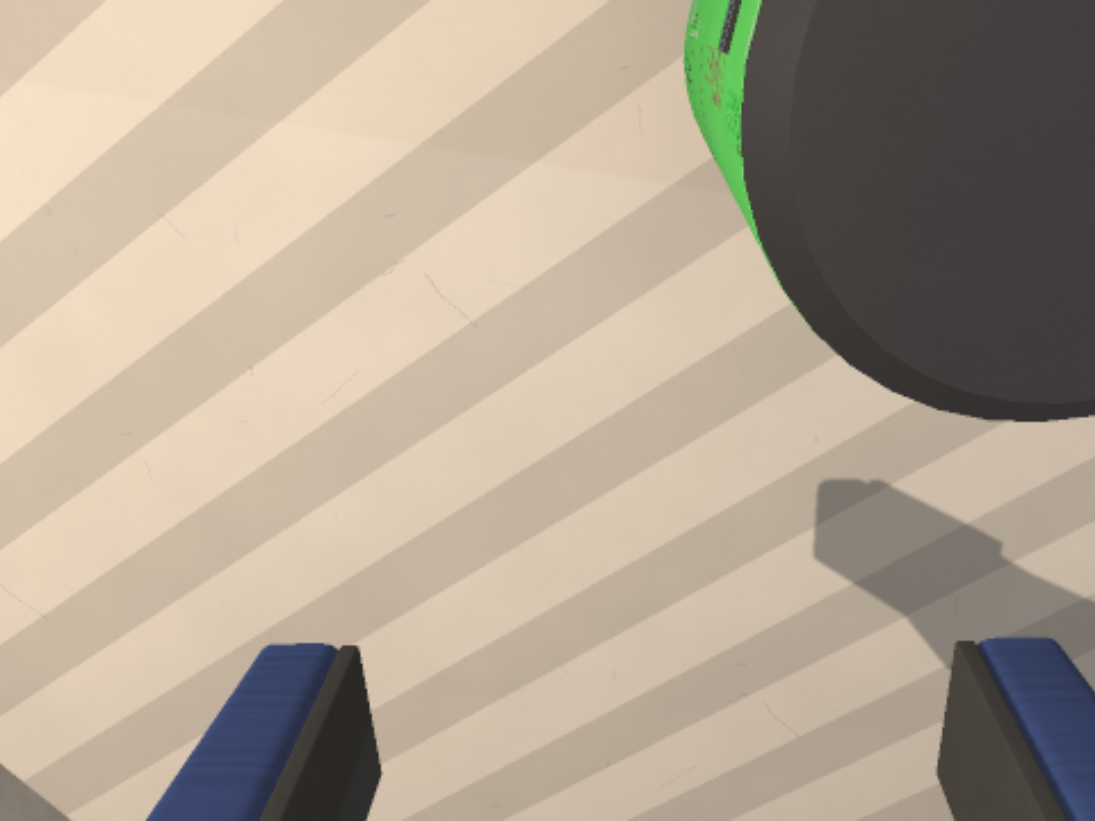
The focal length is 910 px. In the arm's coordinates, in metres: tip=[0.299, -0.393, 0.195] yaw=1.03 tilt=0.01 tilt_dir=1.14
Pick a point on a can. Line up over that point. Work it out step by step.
Can: at (1032, 183)
Spot straight below the gripper: (644, 328)
Gap right in the picture ≈ 0.037 m
Gap up in the picture ≈ 0.055 m
Picture right, in the arm's axes = (cos(yaw), sin(yaw)) = (cos(1.03), sin(1.03)) = (0.515, 0.857)
Picture up, in the arm's axes = (-sin(yaw), cos(yaw)) = (-0.857, 0.515)
Move = gap right × picture right + gap up × picture up = 0.037 × (0.515, 0.857) + 0.055 × (-0.857, 0.515) = (-0.028, 0.060) m
New position = tip + move = (0.299, -0.393) + (-0.028, 0.060) = (0.271, -0.333) m
Distance to move = √((-0.028)² + 0.060²) = 0.066 m
Lined up to begin with (within 0.02 m)? 0.066 ≥ 0.02, so no
